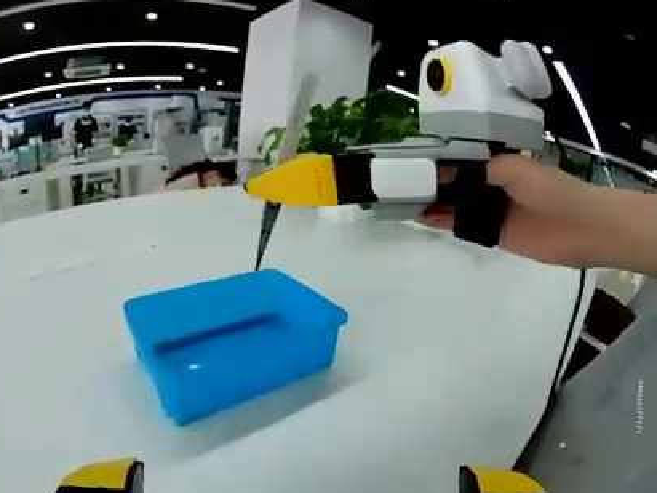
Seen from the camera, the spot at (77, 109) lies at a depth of 371.2 centimeters.
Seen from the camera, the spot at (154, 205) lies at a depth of 85.1 centimeters.
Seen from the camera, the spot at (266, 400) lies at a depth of 24.4 centimeters.
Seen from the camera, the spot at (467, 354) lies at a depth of 34.2 centimeters.
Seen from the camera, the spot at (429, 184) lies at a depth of 16.4 centimeters.
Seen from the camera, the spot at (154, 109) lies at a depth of 430.5 centimeters.
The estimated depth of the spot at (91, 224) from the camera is 66.0 centimeters.
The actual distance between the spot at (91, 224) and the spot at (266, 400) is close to 68.4 centimeters.
